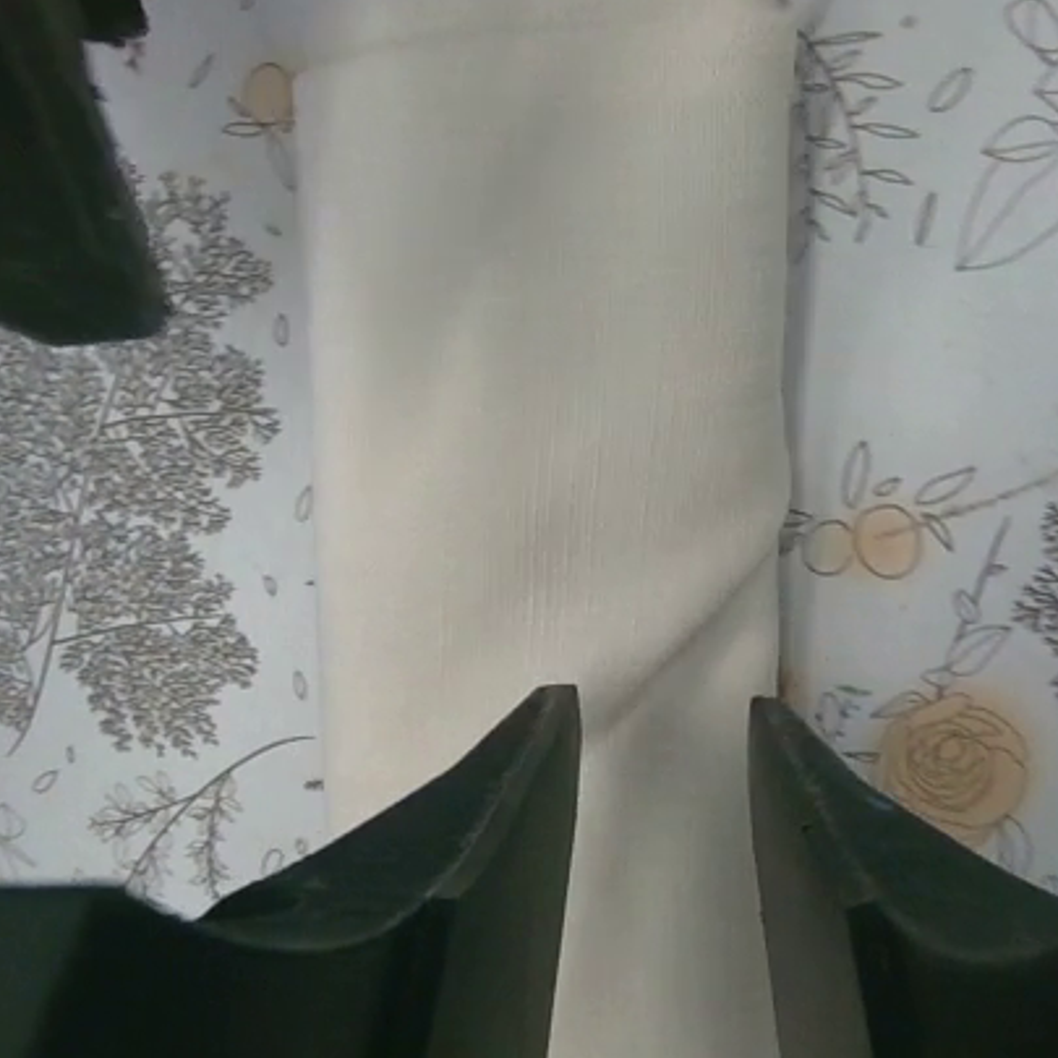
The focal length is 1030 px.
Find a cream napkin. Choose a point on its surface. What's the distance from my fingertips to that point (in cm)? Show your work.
Where the fingertips would meet: pixel (659, 716), depth ~ 14.9 cm
Cream napkin: pixel (547, 139), depth ~ 14.9 cm
Forward = object depth - fingertip depth = 14.9 - 14.9 = 0.0 cm
Right of the fingertips ~ -1.6 cm
Down from the fingertips ~ -8.4 cm
Distance = sqrt(forward**2 + right**2 + down**2) = sqrt(0.0**2 + (-1.6)**2 + (-8.4)**2) = 8.6 cm
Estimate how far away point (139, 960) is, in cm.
3.5
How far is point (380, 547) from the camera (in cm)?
16.7
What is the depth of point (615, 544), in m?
0.162
